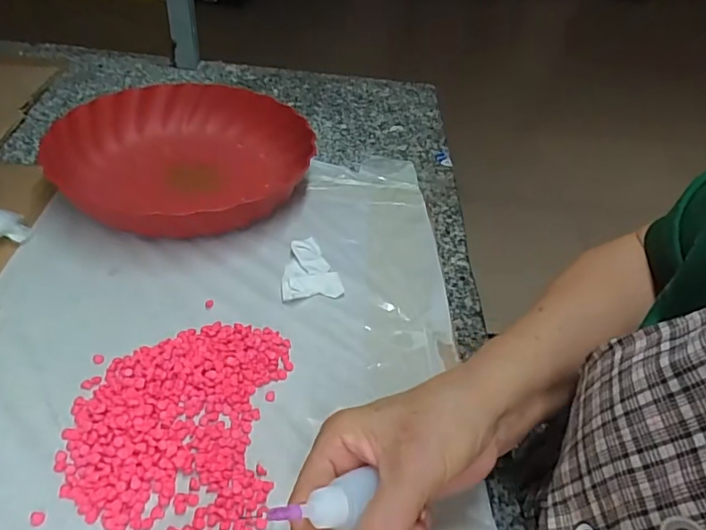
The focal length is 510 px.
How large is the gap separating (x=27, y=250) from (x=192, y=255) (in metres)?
0.137

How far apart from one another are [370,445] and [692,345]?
14.8cm

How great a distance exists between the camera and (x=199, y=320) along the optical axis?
1.279ft

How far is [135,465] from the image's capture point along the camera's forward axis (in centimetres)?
29.5

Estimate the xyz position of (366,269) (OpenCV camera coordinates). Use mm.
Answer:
(12, 4, 451)

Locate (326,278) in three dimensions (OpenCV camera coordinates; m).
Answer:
(-0.022, 0.012, 0.426)

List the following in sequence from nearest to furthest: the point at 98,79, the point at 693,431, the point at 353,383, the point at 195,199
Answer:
1. the point at 693,431
2. the point at 353,383
3. the point at 195,199
4. the point at 98,79

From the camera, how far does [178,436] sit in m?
0.318

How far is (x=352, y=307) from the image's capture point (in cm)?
41.3

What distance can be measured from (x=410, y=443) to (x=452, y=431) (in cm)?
2.2

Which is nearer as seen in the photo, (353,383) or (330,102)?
(353,383)

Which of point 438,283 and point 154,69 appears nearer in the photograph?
point 438,283

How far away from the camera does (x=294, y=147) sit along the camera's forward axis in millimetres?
557

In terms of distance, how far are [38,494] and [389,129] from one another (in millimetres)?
550

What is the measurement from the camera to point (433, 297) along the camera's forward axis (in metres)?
0.428

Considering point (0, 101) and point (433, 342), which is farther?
point (0, 101)

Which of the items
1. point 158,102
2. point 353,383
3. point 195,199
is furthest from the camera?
point 158,102

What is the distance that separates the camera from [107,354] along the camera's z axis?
14.24 inches

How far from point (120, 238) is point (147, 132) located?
17.7cm

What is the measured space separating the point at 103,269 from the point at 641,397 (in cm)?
38.9

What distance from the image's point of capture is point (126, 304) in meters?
0.398

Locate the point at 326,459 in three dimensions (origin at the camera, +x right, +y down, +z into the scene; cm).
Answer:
(-1.3, 9.4, 25.0)

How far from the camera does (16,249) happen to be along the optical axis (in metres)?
0.432
